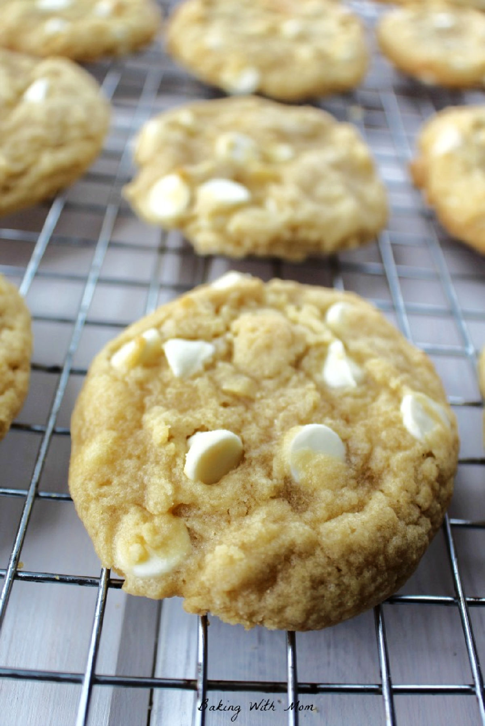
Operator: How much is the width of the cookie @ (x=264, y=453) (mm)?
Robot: 68 millimeters
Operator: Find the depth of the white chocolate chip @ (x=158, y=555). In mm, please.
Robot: 144 millimeters
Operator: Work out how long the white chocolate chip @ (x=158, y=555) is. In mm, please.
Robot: 12 millimeters
